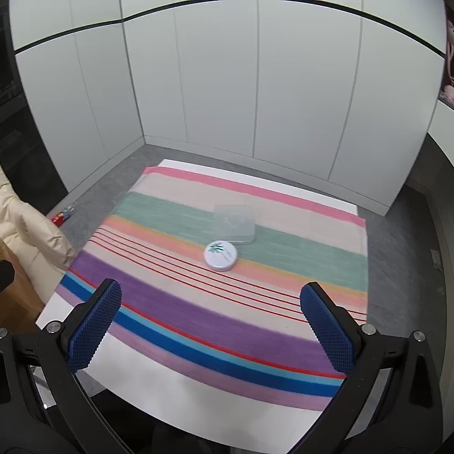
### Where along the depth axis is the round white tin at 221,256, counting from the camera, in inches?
I'd say 14.3 in.

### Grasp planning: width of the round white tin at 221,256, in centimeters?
Probably around 6.0 cm.

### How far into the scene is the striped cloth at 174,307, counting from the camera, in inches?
I'd estimate 12.7 in.

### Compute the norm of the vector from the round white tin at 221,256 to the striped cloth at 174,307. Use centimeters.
It comes to 11.8 cm.

